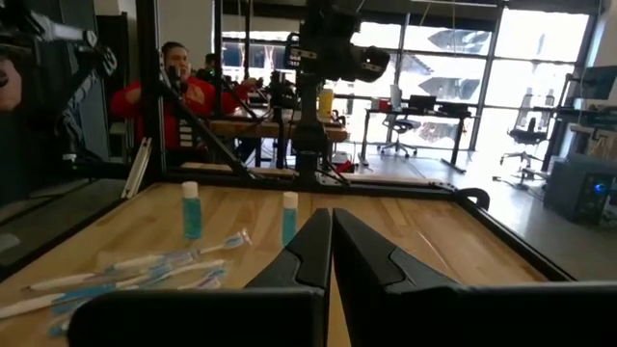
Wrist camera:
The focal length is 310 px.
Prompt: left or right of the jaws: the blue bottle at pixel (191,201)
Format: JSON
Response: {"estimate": "left"}

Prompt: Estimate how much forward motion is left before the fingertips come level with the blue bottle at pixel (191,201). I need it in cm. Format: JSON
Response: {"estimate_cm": 34.6}

